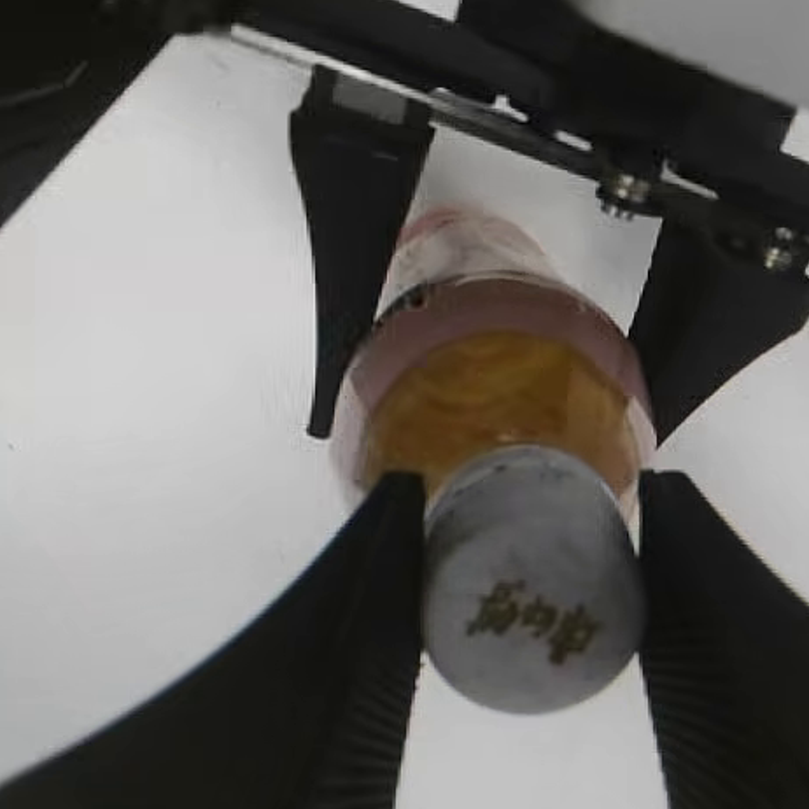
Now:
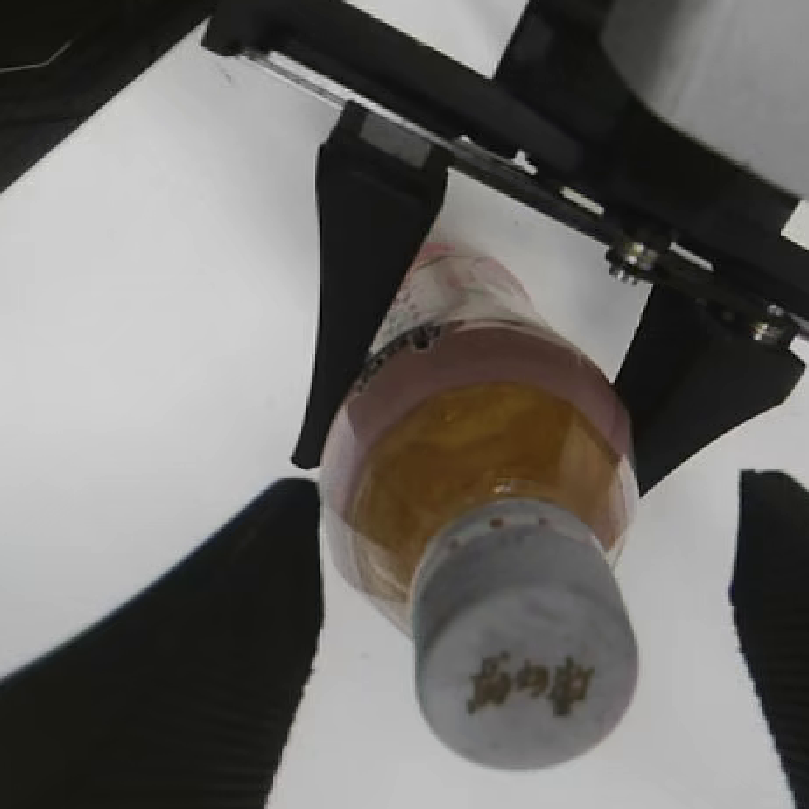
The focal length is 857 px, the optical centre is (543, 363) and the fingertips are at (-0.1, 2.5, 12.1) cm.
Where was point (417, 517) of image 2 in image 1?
[423, 469]
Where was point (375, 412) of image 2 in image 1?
[375, 371]
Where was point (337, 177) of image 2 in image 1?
[312, 144]
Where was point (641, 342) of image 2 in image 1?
[652, 284]
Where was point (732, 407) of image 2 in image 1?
[749, 340]
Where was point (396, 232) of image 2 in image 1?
[383, 191]
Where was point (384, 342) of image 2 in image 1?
[386, 307]
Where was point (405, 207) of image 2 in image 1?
[388, 166]
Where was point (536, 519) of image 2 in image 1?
[540, 463]
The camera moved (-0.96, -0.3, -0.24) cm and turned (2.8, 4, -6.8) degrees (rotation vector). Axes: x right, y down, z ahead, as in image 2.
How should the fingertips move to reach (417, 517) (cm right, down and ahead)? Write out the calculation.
Match in image 1: (423, 469)
Lens distortion: small
Corrected for the turn = (423, 469) rotated by (-2.8, -4, 6.8) degrees = (346, 494)
Parallax in x = 346 - 417 = -71 px
Pixels from centre = 346 - 543 = -197 px
Depth = (focal length * move right - pixels from centre * move ahead) / parallax = (857 * (-0.96) - (-197) * (-0.24)) / (-71) = (-822.72 - 47.28) / (-71) = -870 / (-71) = 12.3 cm
Right of the camera = (x - centre x) * depth / focal length = (417 - 543) * 12.3 / 857 = -1.8 cm
Down from the camera = (y - centre y) * depth / focal length = (517 - 363) * 12.3 / 857 = 2.2 cm
Offset = (right, down, depth) - fingertips = (-1.8, 2.2, 12.3) - (-0.1, 2.5, 12.1) = (-1.7, -0.3, 0.2) cm
Would closing now pinch that exact spot? yes
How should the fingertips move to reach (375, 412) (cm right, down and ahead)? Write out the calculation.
Match in image 1: (375, 371)
Lens distortion: small
Corrected for the turn = (375, 371) rotated by (-2.8, -4, 6.8) degrees = (310, 389)
Parallax in x = 310 - 375 = -65 px
Pixels from centre = 310 - 543 = -233 px
Depth = (focal length * move right - pixels from centre * move ahead) / parallax = (857 * (-0.96) - (-233) * (-0.24)) / (-65) = (-822.72 - 55.92) / (-65) = -878.64 / (-65) = 13.5 cm
Right of the camera = (x - centre x) * depth / focal length = (375 - 543) * 13.5 / 857 = -2.6 cm
Down from the camera = (y - centre y) * depth / focal length = (412 - 363) * 13.5 / 857 = 0.8 cm
Offset = (right, down, depth) - fingertips = (-2.6, 0.8, 13.5) - (-0.1, 2.5, 12.1) = (-2.5, -1.7, 1.4) cm
Would closing now pinch that exact spot? no
